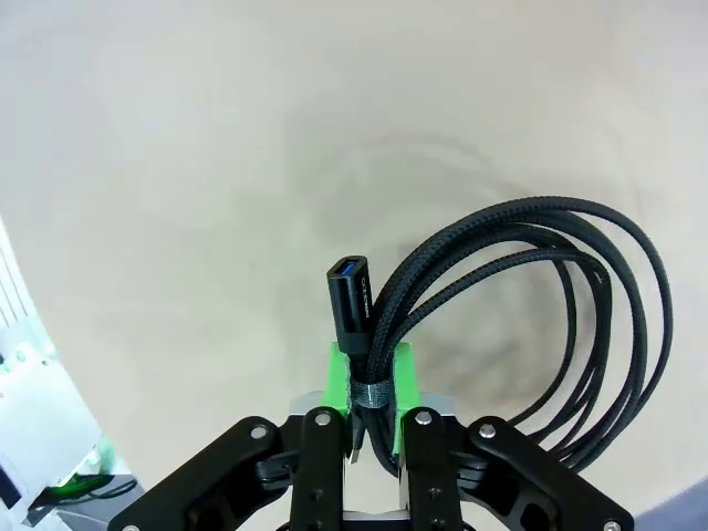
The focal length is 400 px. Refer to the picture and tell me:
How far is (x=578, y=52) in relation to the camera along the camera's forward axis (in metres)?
0.136

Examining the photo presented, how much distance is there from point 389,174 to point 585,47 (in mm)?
108

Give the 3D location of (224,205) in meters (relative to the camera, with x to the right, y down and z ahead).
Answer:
(-0.059, -0.032, 0.171)

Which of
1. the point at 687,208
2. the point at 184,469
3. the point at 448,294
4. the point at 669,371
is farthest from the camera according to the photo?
the point at 669,371

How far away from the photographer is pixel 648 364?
181mm

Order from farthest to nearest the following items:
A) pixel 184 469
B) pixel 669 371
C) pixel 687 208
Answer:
pixel 669 371 > pixel 687 208 > pixel 184 469

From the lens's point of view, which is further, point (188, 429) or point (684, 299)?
point (188, 429)

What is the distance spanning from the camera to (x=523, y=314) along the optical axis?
17.8 cm

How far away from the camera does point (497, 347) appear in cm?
18.4

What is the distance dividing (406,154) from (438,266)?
0.182 ft

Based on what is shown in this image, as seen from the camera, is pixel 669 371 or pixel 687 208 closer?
pixel 687 208

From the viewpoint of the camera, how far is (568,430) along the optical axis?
194 millimetres

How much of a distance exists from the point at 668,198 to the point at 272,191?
191 mm

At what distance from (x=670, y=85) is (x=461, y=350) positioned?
0.561 feet

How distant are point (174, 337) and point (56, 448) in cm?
31.9

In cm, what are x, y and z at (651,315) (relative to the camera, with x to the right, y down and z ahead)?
(15.8, 2.1, 17.2)

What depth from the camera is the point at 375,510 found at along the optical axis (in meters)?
0.228

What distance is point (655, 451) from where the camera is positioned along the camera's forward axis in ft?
0.666

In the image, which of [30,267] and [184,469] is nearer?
[184,469]

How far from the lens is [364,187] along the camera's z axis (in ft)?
0.540

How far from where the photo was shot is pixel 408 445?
0.306 ft

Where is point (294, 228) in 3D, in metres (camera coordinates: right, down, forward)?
(-0.027, -0.021, 0.172)

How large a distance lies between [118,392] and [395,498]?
0.610ft
